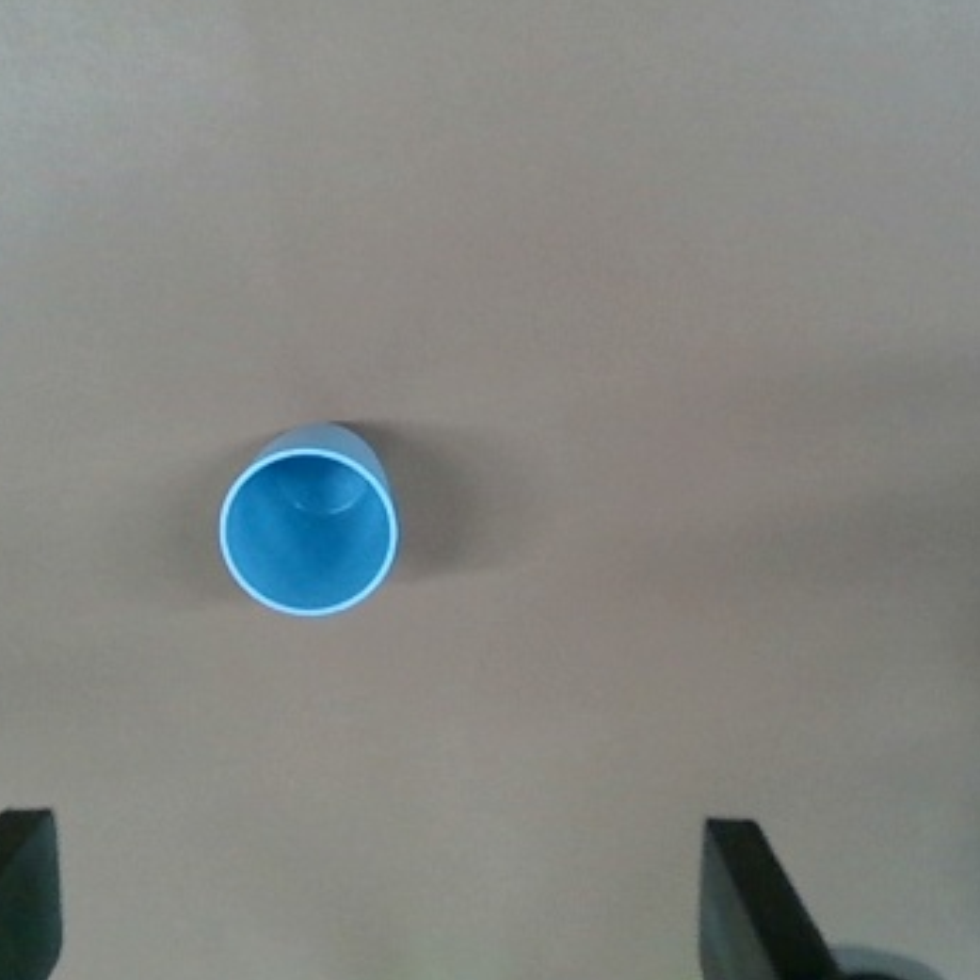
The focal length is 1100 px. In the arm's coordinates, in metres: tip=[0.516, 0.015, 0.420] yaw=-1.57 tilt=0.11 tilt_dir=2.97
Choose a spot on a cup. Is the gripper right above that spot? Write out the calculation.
Cup: at (306, 532)
Where the gripper would land: (447, 378)
Error right in the image ≈ -0.075 m
Error up in the image ≈ -0.076 m
Image right, in the arm's axes = (cos(yaw), sin(yaw)) = (cos(-1.57), sin(-1.57)) = (0.001, -1.000)
Image up, in the arm's axes = (-sin(yaw), cos(yaw)) = (1.000, 0.001)
Move = error right × image right + error up × image up = -0.075 × (0.001, -1.000) + (-0.076) × (1.000, 0.001) = (-0.076, 0.075) m
New position = tip + move = (0.516, 0.015) + (-0.076, 0.075) = (0.440, 0.090) m
Length of the move = √((-0.076)² + 0.075²) = 0.107 m
Lined up (within 0.02 m)? 0.107 ≥ 0.02, so no
